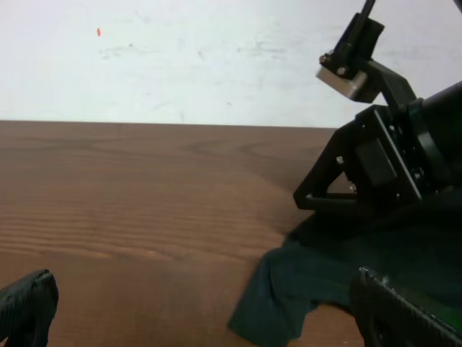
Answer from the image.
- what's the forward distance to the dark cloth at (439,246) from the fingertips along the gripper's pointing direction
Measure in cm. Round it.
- 20cm
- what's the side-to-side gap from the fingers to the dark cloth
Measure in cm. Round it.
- right 25cm
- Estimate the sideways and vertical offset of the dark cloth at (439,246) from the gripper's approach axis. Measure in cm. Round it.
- right 25cm / down 14cm
